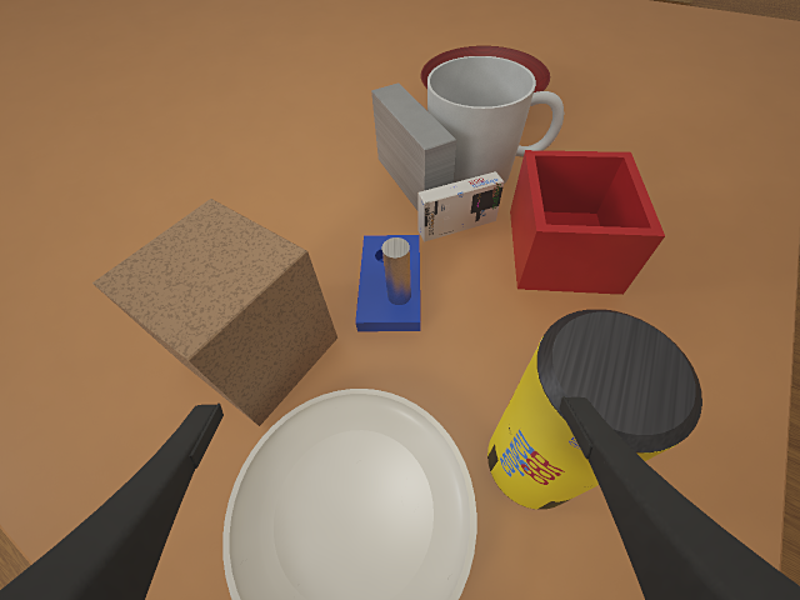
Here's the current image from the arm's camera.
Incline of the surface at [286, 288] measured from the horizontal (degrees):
90 deg
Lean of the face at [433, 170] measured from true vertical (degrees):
0 deg
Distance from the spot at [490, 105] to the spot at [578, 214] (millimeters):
142 millimetres
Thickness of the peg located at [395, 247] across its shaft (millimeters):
18 millimetres
